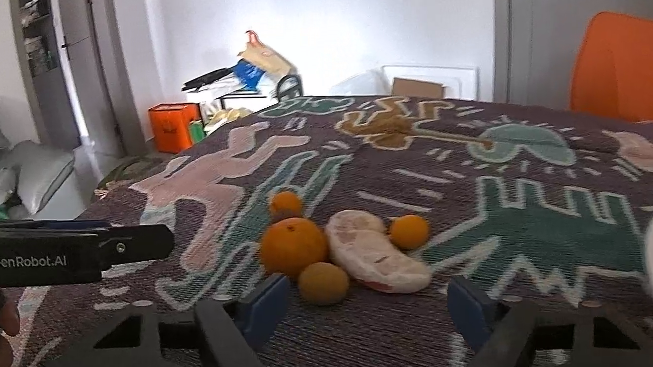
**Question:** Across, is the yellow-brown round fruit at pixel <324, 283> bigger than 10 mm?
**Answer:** yep

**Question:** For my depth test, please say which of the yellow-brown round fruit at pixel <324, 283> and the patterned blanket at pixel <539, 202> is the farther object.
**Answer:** the patterned blanket

